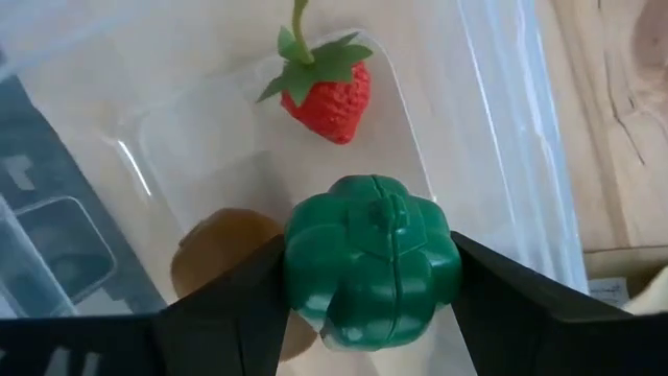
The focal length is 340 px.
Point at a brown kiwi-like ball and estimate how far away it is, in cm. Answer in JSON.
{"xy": [228, 235], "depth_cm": 12.4}
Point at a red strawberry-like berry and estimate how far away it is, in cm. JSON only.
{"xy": [330, 111], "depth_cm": 11.3}
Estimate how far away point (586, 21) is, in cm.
12.4
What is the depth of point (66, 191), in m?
0.146
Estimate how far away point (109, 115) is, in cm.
15.5
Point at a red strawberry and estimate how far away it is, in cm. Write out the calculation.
Pixel: (324, 81)
Edge pixels: (278, 52), (369, 94)
Size in the image = √((369 − 278)² + (94 − 52)²) = 100 px
True size ≈ 3.5 cm
Depth = focal length × true size / size in the image = 340 × 3.5 / 100 = 11.9 cm
